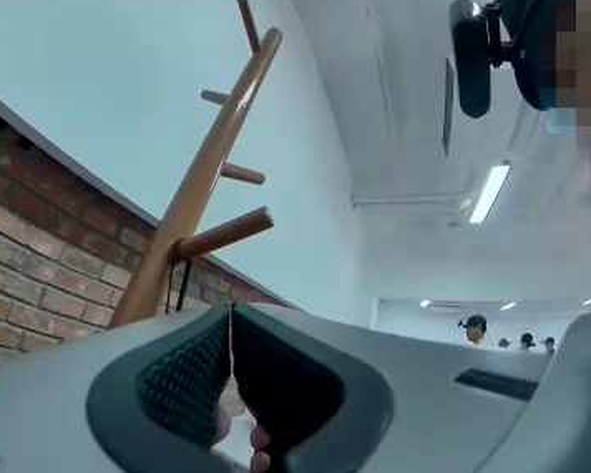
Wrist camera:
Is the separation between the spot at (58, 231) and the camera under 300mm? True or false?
false
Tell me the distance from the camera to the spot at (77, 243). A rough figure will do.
The spot at (77, 243) sits about 474mm away.
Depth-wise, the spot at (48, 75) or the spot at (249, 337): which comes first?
the spot at (249, 337)
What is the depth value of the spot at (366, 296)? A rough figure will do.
It's 4570mm away.
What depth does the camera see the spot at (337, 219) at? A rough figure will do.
The depth is 2351mm.
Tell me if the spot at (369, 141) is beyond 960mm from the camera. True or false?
true
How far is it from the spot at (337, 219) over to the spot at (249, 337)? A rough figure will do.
Straight line: 2294mm.
